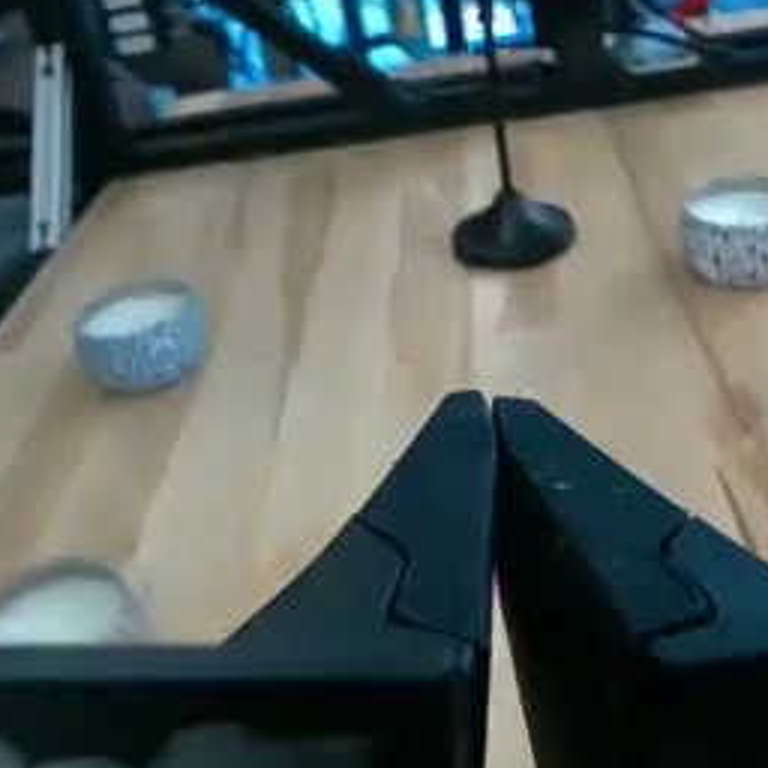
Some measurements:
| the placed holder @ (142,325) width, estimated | 60 millimeters |
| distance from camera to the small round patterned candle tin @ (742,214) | 459 millimeters |
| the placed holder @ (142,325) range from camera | 458 millimeters |
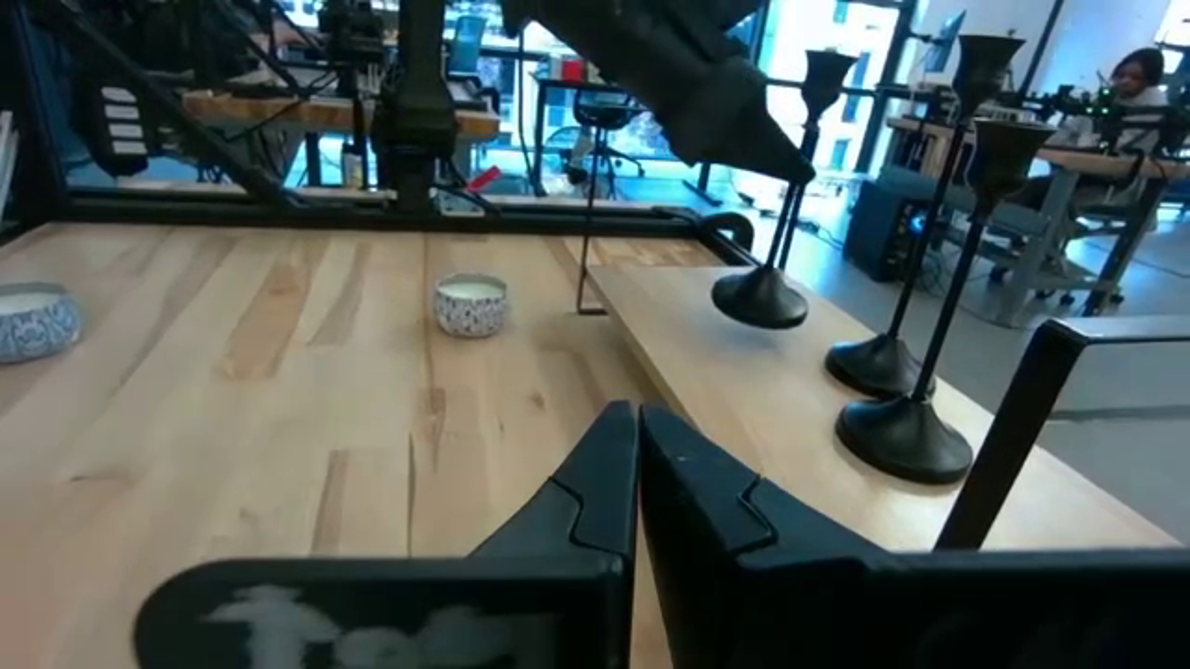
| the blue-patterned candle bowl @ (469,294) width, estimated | 55 millimeters |
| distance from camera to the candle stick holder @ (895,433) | 319 millimeters |
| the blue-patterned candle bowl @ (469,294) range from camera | 497 millimeters |
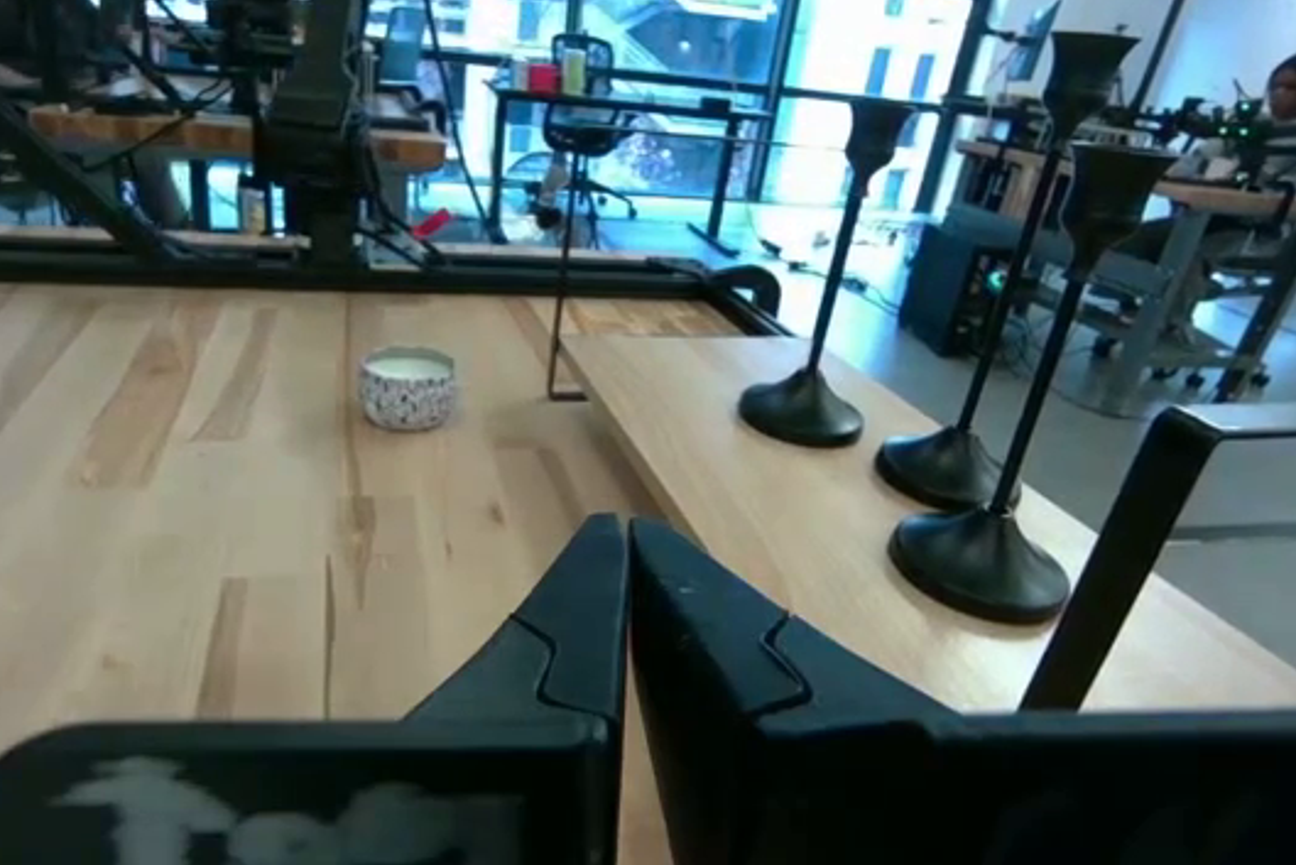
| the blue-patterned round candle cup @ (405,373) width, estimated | 55 millimeters |
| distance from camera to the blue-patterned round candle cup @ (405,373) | 502 millimeters |
